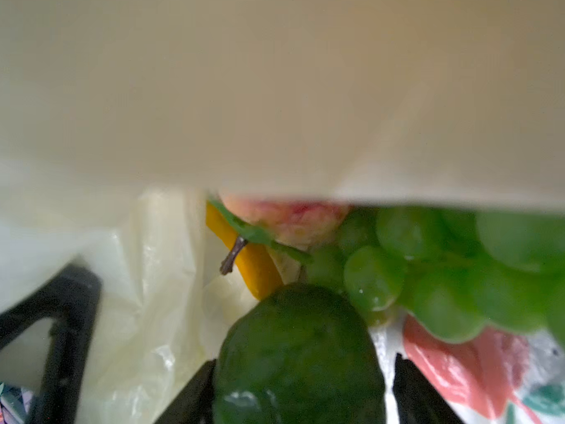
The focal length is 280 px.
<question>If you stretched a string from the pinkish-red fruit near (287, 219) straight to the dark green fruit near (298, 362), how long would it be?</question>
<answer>~0.035 m.</answer>
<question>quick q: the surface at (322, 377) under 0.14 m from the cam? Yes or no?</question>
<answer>Yes.</answer>
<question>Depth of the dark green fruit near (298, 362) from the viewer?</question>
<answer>~0.073 m.</answer>
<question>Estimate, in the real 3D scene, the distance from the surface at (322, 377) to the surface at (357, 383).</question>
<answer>~0.011 m.</answer>
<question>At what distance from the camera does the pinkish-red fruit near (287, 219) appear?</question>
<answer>~0.075 m.</answer>
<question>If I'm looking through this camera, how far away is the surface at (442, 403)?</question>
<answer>~0.066 m.</answer>
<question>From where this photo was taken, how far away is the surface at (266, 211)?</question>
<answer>~0.074 m.</answer>
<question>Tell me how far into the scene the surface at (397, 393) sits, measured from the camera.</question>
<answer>~0.075 m.</answer>
